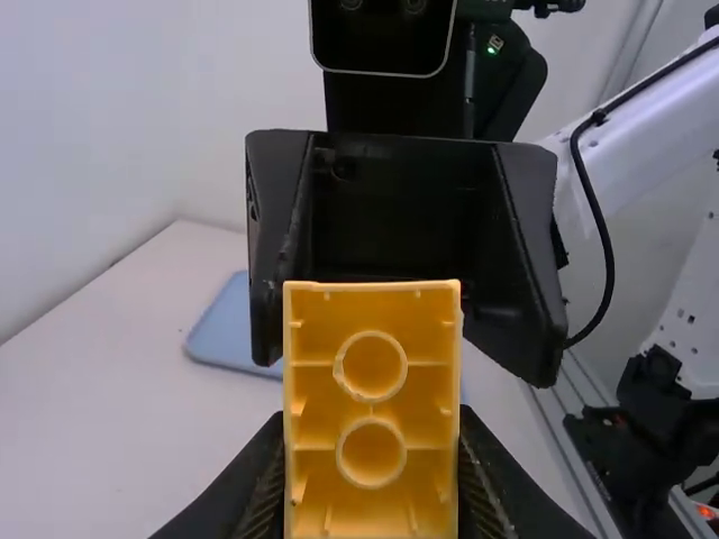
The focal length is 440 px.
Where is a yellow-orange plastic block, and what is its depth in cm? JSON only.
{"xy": [373, 348], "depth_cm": 8.0}
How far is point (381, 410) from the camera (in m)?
0.080
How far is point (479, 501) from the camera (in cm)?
6.6
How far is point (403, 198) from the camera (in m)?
0.151
